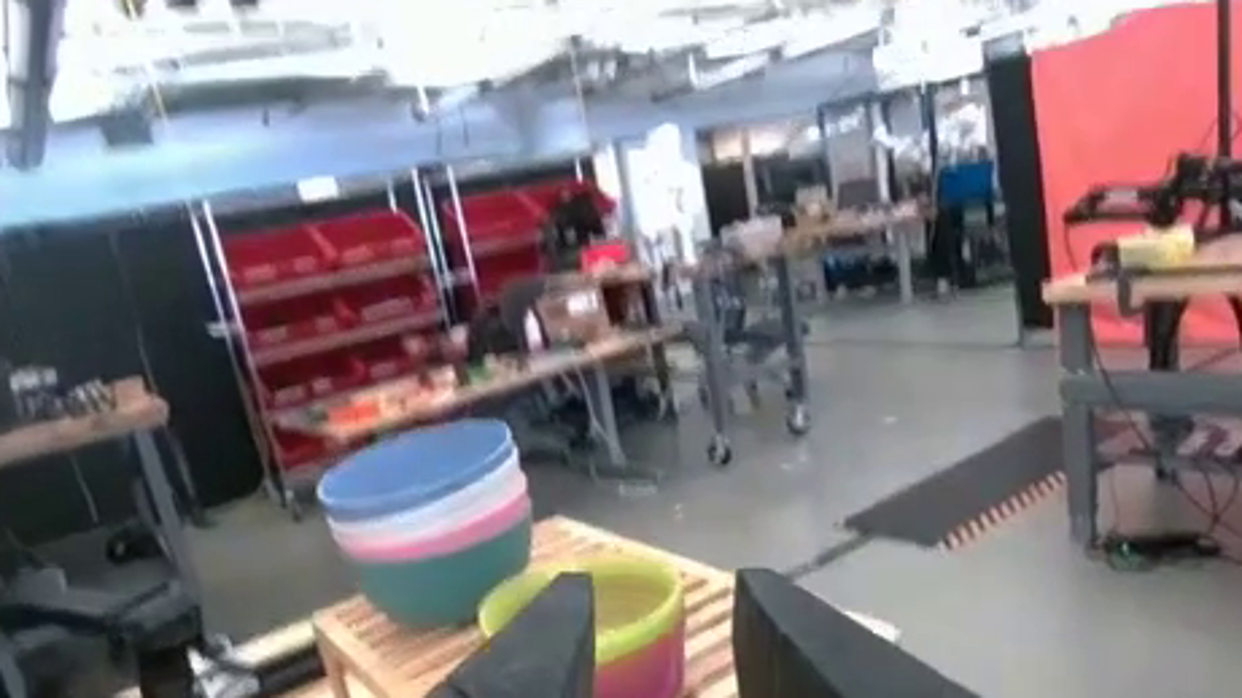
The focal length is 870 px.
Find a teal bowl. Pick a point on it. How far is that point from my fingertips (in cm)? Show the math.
Where the fingertips would meet: at (661, 605), depth ≈ 10.9 cm
Teal bowl: at (424, 594), depth ≈ 60.3 cm
Ahead = object depth - fingertip depth = 60.3 - 10.9 = 49.4 cm
Right of the fingertips ≈ -11.6 cm
Down from the fingertips ≈ 7.6 cm
Total distance = √(ahead² + right² + down²) = √(49.4² + (-11.6)² + 7.6²) = 51.3 cm
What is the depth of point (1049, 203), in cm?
477.2
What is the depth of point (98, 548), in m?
3.53
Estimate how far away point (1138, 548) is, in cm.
261.2
